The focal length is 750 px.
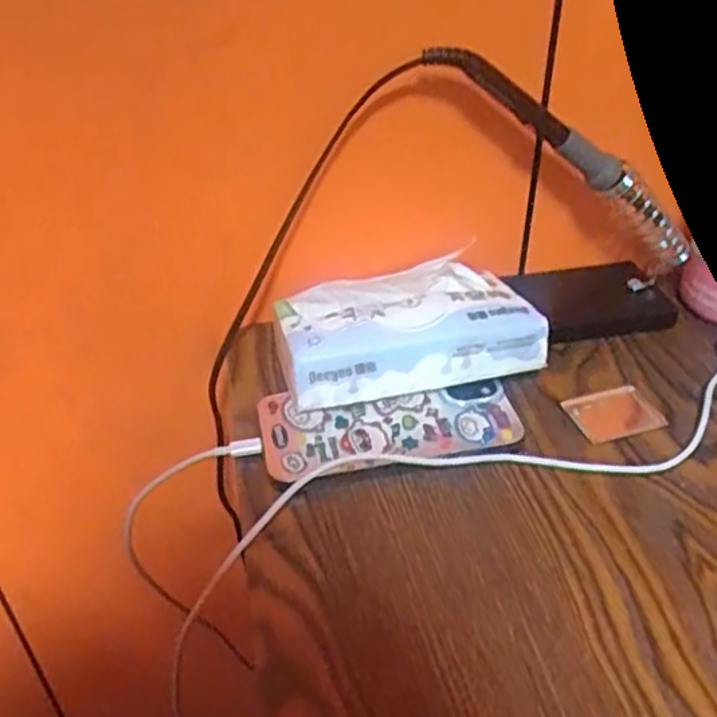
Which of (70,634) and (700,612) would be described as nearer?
(700,612)

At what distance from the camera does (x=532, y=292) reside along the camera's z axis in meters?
0.506

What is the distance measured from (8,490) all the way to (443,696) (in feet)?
1.635

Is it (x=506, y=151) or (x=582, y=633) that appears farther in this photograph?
(x=506, y=151)

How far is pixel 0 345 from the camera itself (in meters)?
0.513

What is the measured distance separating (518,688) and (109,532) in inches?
18.49

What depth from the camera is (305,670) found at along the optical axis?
0.318 m

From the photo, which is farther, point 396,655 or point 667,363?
point 667,363

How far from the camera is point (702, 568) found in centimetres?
34.9

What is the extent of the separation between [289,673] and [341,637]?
1.10 inches

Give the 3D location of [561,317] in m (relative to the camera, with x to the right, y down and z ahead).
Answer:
(0.132, -0.027, 0.485)

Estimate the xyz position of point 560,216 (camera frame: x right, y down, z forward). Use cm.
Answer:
(13.3, -9.3, 49.4)

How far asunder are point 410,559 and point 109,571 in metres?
0.451

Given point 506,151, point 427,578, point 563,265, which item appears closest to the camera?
point 427,578

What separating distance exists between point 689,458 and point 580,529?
0.079 meters

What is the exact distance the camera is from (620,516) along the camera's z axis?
373 mm

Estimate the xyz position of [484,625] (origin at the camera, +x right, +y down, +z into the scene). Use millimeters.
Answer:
(56, 118, 332)

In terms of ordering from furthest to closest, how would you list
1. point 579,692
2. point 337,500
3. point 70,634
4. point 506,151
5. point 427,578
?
point 70,634 > point 506,151 > point 337,500 > point 427,578 > point 579,692

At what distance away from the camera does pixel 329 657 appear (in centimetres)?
32.5

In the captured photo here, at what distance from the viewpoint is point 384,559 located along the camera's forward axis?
35.9 centimetres

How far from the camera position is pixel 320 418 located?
16.45 inches

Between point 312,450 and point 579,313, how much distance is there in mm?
205

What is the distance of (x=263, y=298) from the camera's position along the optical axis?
47.5cm
